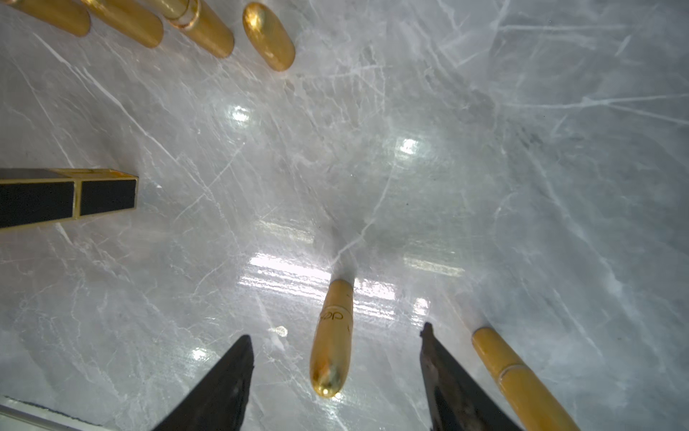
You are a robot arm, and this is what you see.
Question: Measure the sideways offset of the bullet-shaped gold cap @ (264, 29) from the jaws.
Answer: 0.037 m left.

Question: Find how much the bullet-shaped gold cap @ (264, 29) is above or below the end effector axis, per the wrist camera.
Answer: 0.109 m up.

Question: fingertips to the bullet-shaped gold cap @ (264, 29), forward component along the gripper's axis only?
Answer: 0.079 m.

